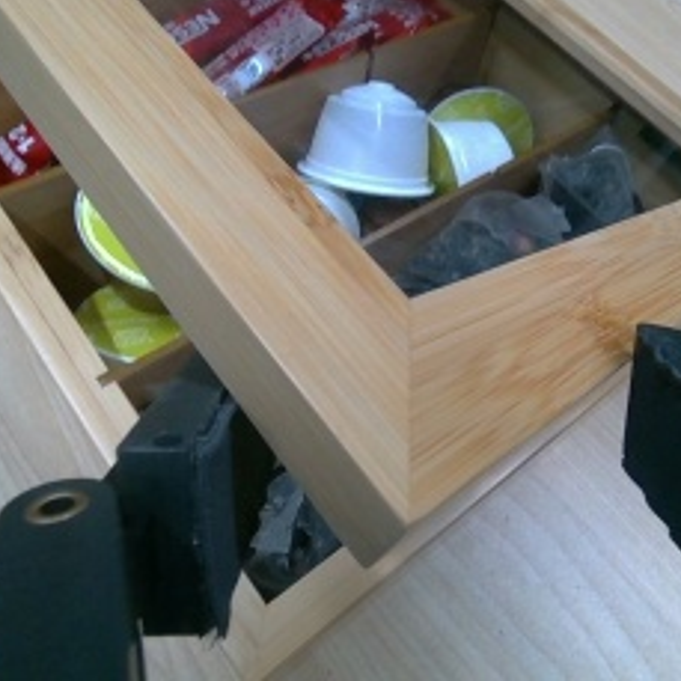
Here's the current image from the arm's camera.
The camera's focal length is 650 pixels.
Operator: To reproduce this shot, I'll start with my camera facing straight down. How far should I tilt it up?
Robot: 30°
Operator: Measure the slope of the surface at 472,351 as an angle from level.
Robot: 17°
